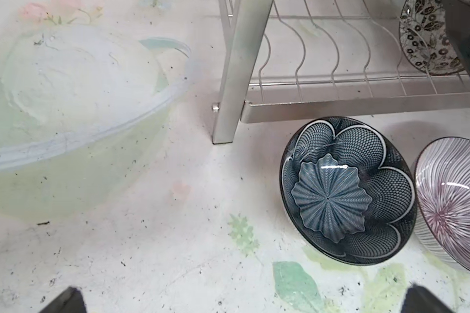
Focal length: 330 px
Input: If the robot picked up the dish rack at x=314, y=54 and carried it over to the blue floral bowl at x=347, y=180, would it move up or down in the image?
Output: down
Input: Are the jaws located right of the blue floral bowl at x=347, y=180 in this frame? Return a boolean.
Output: False
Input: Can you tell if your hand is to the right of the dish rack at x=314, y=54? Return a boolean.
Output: False
